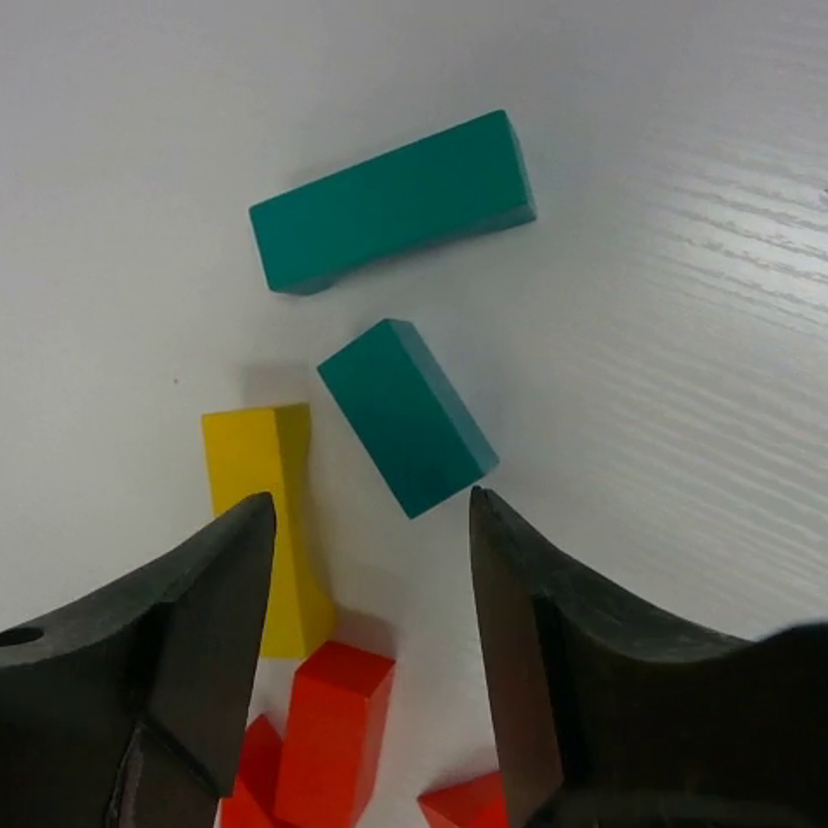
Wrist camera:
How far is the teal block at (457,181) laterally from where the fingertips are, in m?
right: 0.022 m
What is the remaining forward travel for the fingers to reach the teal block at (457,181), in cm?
7.6 cm
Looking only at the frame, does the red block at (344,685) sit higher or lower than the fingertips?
lower
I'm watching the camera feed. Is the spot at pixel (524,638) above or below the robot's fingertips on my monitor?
below
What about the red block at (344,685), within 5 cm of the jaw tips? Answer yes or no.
no
